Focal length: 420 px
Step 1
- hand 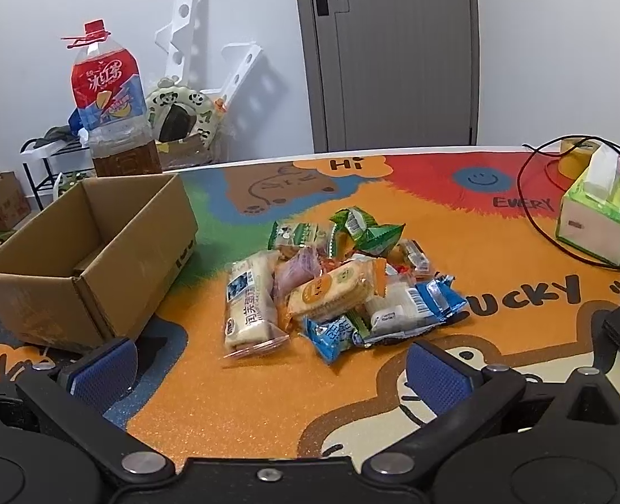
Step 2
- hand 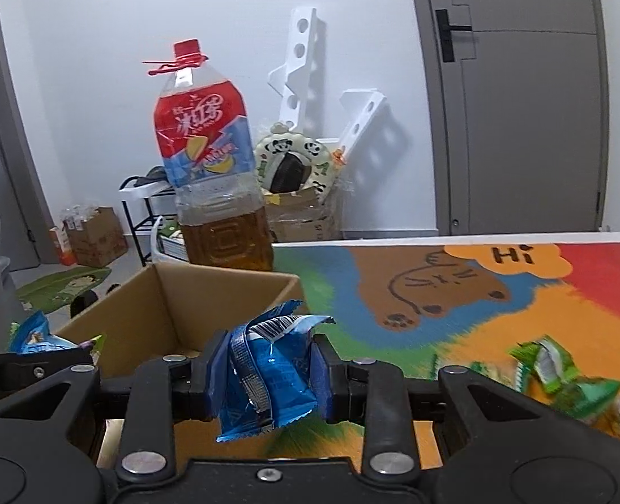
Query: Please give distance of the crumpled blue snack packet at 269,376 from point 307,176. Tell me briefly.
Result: Best guess: 167.4 cm.
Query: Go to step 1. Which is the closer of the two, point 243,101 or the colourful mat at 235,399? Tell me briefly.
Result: That's the colourful mat at 235,399.
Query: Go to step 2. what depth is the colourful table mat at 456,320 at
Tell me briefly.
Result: 39.1 cm.
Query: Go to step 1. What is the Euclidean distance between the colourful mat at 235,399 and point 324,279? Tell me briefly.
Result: About 12.7 cm.
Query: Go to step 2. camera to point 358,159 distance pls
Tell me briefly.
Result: Roughly 194.0 cm from the viewpoint.
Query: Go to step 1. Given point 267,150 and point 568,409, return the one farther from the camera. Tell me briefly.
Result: point 267,150
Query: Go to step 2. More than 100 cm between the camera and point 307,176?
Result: Yes.
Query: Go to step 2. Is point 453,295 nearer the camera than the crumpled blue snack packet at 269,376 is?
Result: No.
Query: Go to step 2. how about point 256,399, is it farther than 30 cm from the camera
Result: No.
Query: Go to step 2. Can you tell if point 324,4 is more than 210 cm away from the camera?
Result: No.
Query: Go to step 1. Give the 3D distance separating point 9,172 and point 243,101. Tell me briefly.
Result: Around 161.3 cm.
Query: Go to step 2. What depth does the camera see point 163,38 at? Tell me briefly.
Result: I'd say 187.7 cm.
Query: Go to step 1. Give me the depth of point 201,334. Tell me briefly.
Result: Estimated at 38.5 cm.
